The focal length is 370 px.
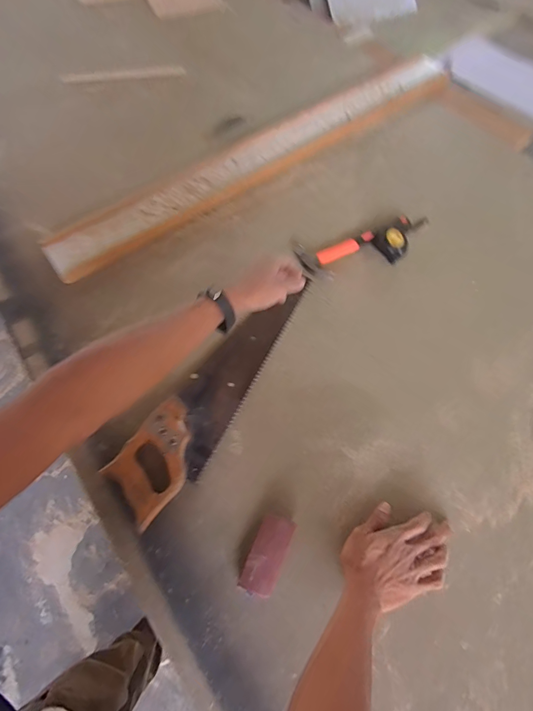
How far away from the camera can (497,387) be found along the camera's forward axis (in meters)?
0.704

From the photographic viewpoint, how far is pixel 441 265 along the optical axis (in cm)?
80.2

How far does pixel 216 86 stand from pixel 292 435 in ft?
3.349

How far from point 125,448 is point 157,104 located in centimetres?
92.1

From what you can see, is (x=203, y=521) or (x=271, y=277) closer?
(x=271, y=277)

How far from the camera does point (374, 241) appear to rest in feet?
2.637

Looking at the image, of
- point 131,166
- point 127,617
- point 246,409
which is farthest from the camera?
point 127,617

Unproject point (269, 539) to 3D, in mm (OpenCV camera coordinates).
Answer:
(4, 268, 557)

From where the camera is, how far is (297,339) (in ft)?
2.313

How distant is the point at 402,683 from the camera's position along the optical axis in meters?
0.515

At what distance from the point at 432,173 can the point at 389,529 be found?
2.662 ft

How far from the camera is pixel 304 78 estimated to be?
3.614 feet

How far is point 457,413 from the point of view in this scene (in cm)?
68.7

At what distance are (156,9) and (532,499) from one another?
172.2cm

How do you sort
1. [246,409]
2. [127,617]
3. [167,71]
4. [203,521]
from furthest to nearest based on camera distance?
[127,617], [167,71], [246,409], [203,521]

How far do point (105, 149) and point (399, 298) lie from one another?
0.829 m

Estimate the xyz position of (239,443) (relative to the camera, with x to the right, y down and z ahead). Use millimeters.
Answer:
(-46, 147, 629)

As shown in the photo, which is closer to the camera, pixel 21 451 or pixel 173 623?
pixel 21 451

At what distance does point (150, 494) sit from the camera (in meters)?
0.574

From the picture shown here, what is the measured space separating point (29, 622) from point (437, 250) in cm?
157.6

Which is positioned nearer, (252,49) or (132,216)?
(132,216)

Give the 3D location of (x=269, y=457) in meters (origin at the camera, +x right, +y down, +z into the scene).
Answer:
(0.005, 0.168, 0.624)

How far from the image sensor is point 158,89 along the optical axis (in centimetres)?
100.9
